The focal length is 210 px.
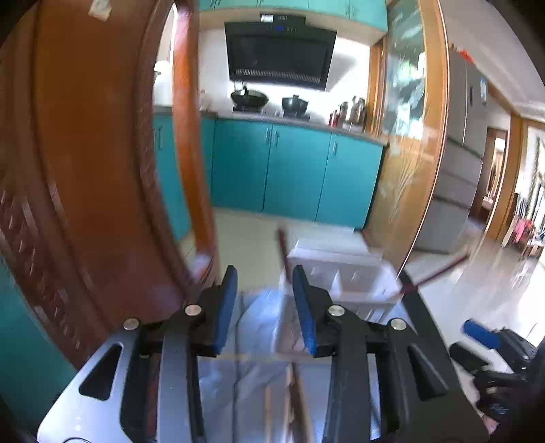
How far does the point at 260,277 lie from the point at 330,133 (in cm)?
100.7

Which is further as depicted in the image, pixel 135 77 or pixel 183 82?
pixel 183 82

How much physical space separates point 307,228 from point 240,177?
62.4cm

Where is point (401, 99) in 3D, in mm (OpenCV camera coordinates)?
(928, -816, 1005)

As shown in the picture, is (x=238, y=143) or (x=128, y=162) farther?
(x=238, y=143)

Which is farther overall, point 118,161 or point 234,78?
point 234,78

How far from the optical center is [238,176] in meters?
1.465

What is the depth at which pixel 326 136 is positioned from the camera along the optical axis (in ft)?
4.180

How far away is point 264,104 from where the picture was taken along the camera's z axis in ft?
4.671

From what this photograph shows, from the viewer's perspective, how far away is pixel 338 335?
2.42 inches

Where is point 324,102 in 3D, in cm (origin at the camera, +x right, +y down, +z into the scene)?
(51.9, -101.4, 153.4)

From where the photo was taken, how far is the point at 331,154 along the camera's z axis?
4.342 ft

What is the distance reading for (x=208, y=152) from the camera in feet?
4.347

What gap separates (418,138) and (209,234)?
1.213 m

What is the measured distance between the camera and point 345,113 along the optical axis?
58.71 inches

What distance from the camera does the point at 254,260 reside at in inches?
46.86

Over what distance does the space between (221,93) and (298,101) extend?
705 millimetres

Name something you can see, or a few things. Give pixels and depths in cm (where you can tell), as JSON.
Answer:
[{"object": "blue cloth", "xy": [259, 327], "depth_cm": 28.9}, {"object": "white plastic utensil holder", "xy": [344, 273]}]
